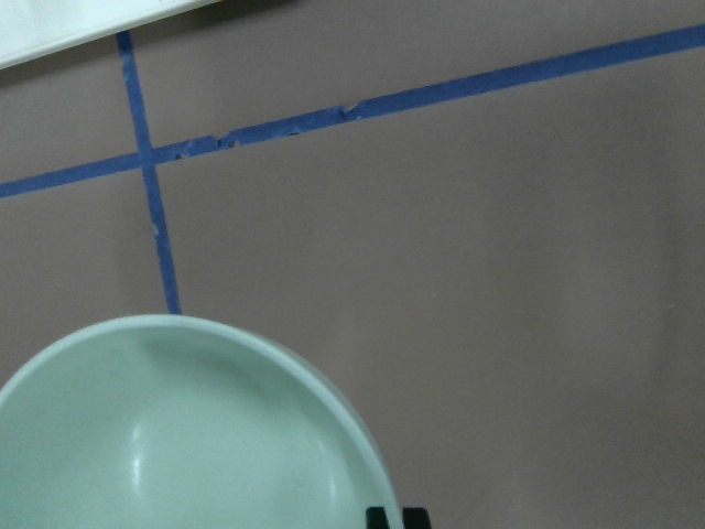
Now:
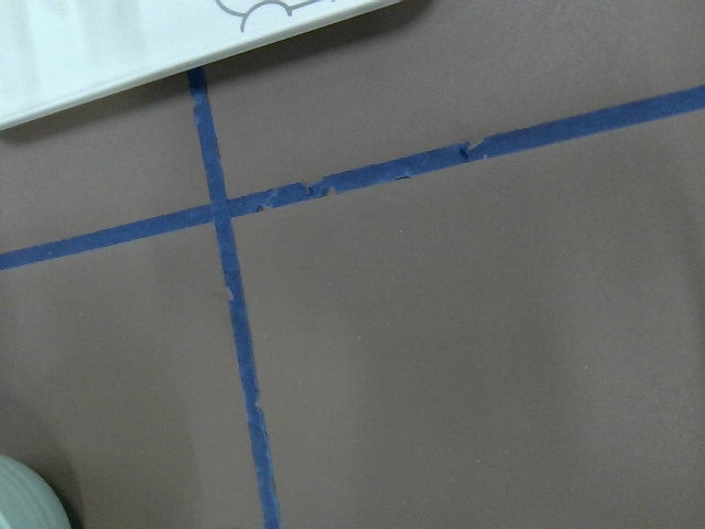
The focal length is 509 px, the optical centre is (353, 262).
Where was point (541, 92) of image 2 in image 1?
[405, 63]
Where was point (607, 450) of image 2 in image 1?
[446, 359]
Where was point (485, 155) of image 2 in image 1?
[359, 117]
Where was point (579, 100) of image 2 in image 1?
[435, 71]
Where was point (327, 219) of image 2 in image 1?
[233, 168]
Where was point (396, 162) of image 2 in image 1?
[288, 120]
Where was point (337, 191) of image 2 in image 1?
[241, 143]
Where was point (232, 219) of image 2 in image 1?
[156, 166]
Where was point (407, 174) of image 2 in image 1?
[296, 131]
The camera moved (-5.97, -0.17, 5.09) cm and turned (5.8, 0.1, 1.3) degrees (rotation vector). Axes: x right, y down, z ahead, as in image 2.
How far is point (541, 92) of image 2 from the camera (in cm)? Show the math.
Match in image 1: (405, 63)
Lens distortion: small
Without the rotation = (405, 63) rotated by (-5.8, -0.1, -1.3) degrees = (399, 119)
Shift in x = 399 - 541 = -142 px
Pixels from centre = 399 - 353 = 46 px
Depth = (focal length * move right - pixels from centre * move ahead) / shift = (509 * (-5.97) - 46 * 5.09) / (-142) = (-3038.73 - 234.14) / (-142) = -3272.87 / (-142) = 23.0 cm
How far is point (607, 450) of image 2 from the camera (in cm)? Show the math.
Match in image 1: (446, 359)
Lens distortion: small
Without the rotation = (446, 359) rotated by (-5.8, -0.1, -1.3) degrees = (450, 411)
Shift in x = 450 - 607 = -157 px
Pixels from centre = 450 - 353 = 97 px
Depth = (focal length * move right - pixels from centre * move ahead) / shift = (509 * (-5.97) - 97 * 5.09) / (-157) = (-3038.73 - 493.73) / (-157) = -3532.46 / (-157) = 22.5 cm
